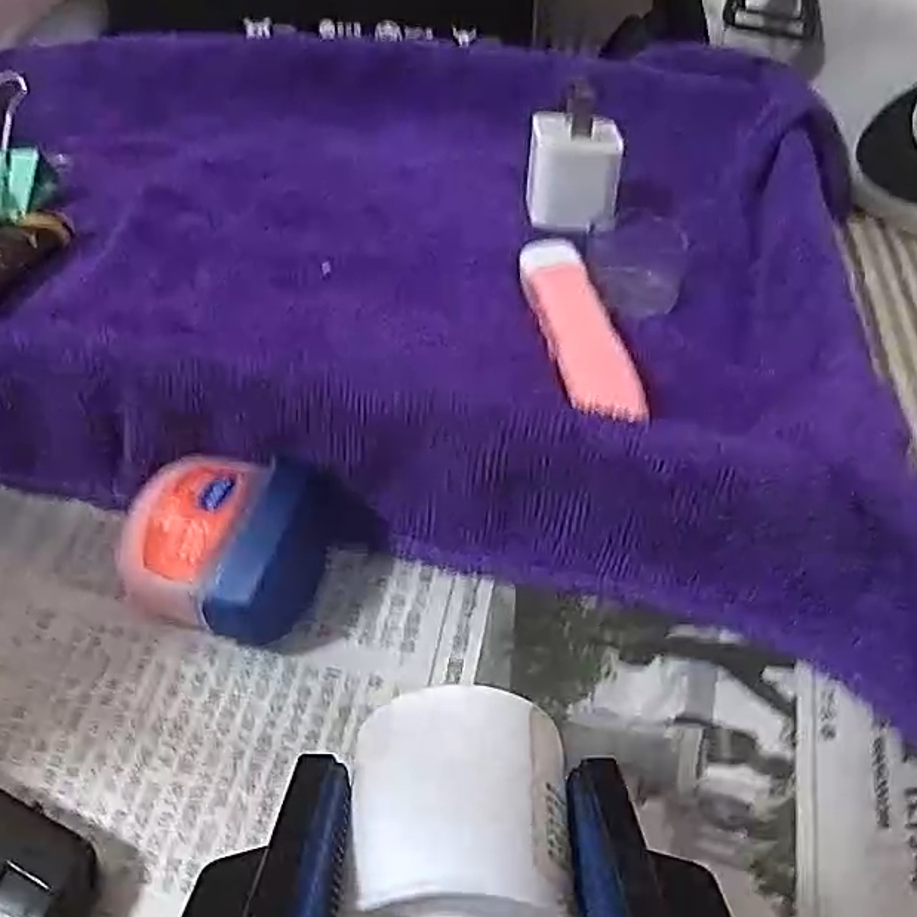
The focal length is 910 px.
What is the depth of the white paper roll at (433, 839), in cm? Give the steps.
Actual span ~ 2.5 cm
Edge pixels: (350, 839), (566, 839)
Span in pixels = 566 - 350 = 216 px
Depth = focal length * actual span / span in pixels = 910 * 2.5 / 216 = 10.5 cm
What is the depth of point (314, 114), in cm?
31.1
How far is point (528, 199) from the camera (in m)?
0.269
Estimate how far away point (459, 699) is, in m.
0.115
